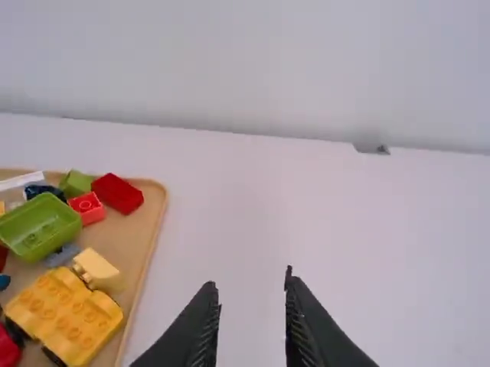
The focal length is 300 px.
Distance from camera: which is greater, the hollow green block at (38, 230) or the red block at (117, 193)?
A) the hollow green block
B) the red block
B)
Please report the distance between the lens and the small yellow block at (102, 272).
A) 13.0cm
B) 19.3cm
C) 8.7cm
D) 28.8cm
D)
